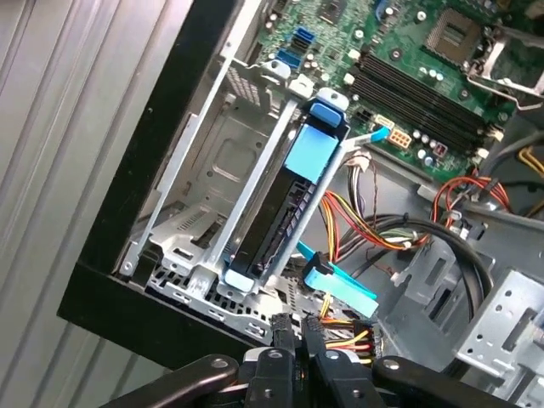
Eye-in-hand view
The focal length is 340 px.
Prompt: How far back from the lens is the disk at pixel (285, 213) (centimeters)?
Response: 19.7 cm, roughly.

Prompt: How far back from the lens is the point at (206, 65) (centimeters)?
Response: 16.4 cm, roughly.

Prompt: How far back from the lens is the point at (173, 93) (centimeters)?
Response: 16.6 cm, roughly.

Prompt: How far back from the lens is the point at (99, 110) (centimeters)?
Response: 33.7 cm, roughly.

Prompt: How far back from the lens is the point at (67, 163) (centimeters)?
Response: 34.4 cm, roughly.

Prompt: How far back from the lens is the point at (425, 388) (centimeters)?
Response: 9.6 cm, roughly.

